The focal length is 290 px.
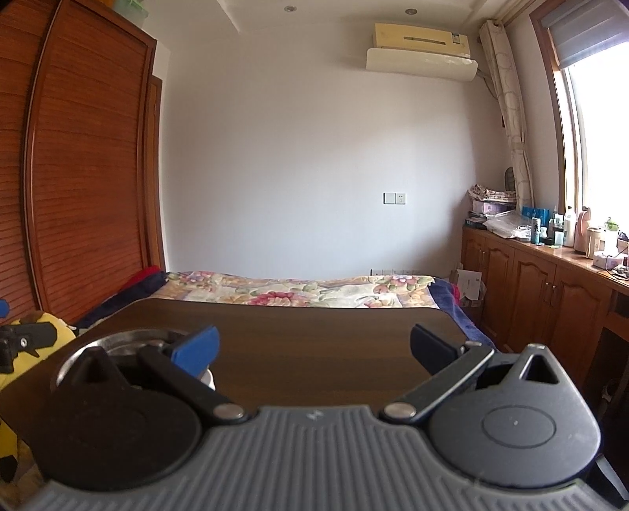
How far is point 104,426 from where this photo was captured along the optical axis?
0.038 meters

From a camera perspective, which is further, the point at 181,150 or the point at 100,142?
the point at 181,150

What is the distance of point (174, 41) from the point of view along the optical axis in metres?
1.913

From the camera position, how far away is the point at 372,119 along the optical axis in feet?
6.903

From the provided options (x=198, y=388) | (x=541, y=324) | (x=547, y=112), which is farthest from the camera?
(x=547, y=112)

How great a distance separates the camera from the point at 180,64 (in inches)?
81.87

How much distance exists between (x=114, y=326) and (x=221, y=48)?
8.544 feet

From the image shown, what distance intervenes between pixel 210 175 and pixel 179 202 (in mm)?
384

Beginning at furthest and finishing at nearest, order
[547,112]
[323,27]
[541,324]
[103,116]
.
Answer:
[323,27] > [547,112] > [541,324] > [103,116]

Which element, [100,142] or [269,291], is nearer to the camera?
[100,142]

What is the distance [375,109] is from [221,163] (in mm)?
1340

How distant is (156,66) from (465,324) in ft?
9.905

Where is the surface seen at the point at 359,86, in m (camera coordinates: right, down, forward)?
(0.346, -1.384, 2.049)

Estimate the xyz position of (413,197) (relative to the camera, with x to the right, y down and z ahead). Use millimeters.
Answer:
(773, -485, 2210)

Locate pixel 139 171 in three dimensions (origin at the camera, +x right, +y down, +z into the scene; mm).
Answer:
(-922, -447, 1259)

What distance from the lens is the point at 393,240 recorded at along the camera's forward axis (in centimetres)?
229.6

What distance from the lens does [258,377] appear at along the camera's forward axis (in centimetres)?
35.4

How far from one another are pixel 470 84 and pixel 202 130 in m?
2.376

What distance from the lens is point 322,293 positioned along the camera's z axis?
1445mm

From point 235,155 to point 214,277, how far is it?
115.3cm

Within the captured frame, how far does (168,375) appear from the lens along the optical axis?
0.067 metres

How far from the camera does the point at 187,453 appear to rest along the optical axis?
0.126 ft

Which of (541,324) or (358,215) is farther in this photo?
(358,215)
